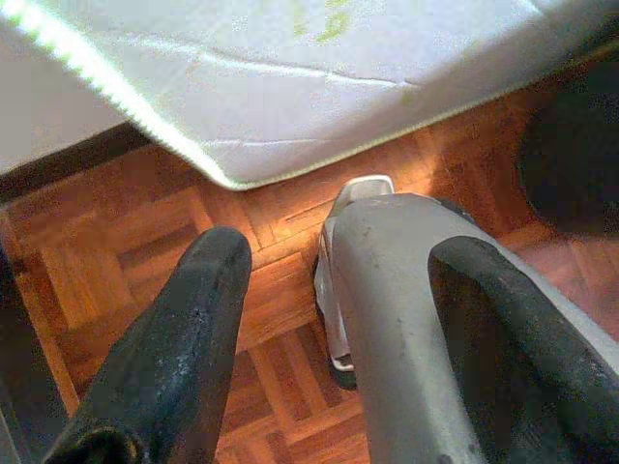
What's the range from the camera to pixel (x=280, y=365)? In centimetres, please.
The camera is 58.7 cm from pixel (x=280, y=365).
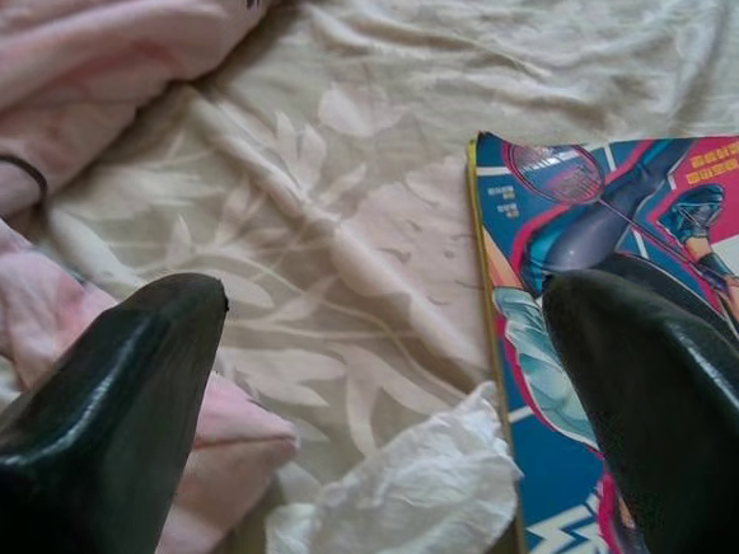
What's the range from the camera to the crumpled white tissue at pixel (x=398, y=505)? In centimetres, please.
The camera is 16.6 cm from the crumpled white tissue at pixel (x=398, y=505).
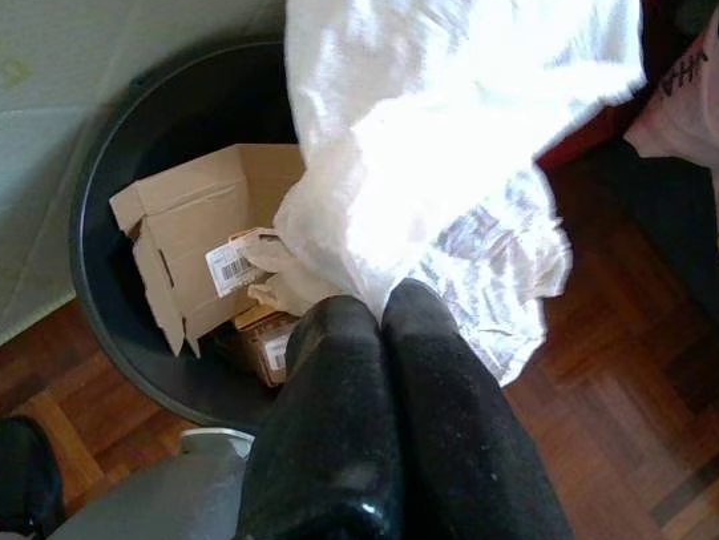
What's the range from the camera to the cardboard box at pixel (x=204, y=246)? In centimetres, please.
The camera is 46.3 cm from the cardboard box at pixel (x=204, y=246).
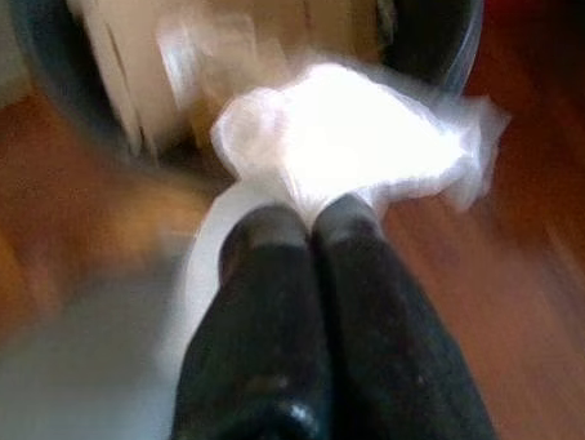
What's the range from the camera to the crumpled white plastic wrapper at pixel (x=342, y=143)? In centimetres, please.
The camera is 10.4 cm from the crumpled white plastic wrapper at pixel (x=342, y=143).
